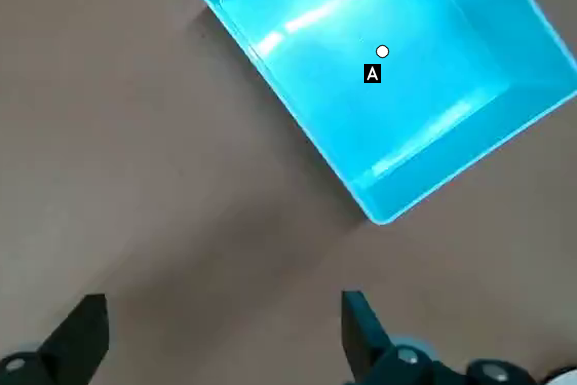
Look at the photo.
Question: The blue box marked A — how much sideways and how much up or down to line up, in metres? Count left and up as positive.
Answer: -0.168, 0.141

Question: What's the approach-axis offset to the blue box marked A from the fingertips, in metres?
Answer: 0.343

